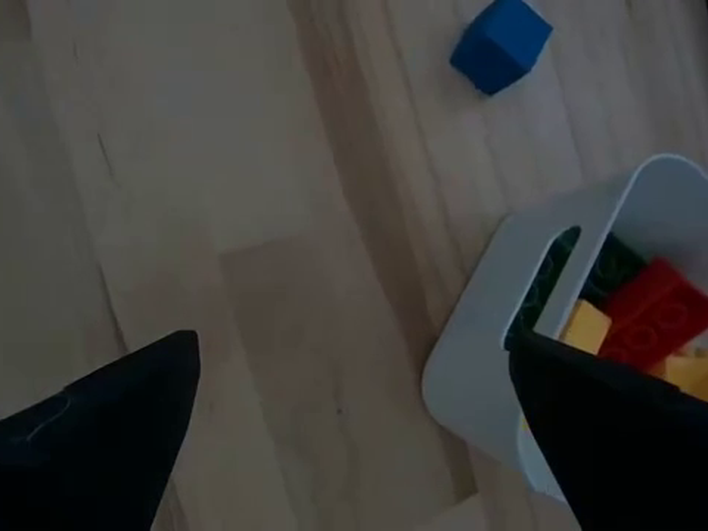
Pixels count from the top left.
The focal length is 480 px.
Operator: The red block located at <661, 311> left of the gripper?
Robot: no
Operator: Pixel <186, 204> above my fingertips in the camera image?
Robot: Yes.
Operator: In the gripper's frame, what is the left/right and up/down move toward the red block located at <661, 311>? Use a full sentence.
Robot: The sideways and vertical offset from the gripper's axis to the red block located at <661, 311> is 14.9 cm to the right and 4.0 cm down.
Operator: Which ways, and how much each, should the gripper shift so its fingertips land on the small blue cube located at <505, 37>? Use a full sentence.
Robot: Using the gripper's own axes, the move from the fingertips to the small blue cube located at <505, 37> is 7.7 cm to the right, 7.8 cm up and 14.9 cm forward.
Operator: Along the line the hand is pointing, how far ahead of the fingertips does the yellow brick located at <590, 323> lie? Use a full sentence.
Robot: The gripper's remaining advance to be level with the yellow brick located at <590, 323> is 10.1 cm.
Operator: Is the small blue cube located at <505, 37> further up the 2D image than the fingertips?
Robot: Yes.
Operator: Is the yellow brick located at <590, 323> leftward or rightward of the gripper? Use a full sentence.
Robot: In the photo, the yellow brick located at <590, 323> is found to the right of the gripper.
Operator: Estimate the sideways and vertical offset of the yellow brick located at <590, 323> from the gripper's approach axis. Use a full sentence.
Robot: To center the yellow brick located at <590, 323> on the tool axis, the gripper moves 11.6 cm to the right and 4.5 cm down.
